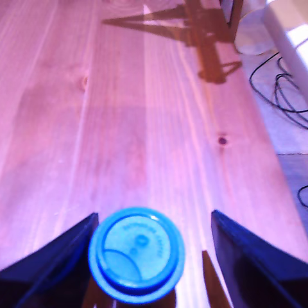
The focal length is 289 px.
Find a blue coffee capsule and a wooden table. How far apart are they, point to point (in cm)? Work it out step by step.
Blue coffee capsule: pixel (137, 254), depth ≈ 9.9 cm
Wooden table: pixel (95, 115), depth ≈ 20.8 cm
Difference across the image ≈ 7.1 cm
Depth difference = 20.8 − 9.9 = 10.9 cm
Total distance = √(difference across the image² + depth difference²) = √(7.1² + 10.9²) = 13.0 cm
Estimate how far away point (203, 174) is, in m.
0.180
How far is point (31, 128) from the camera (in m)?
0.198
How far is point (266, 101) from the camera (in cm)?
143.4
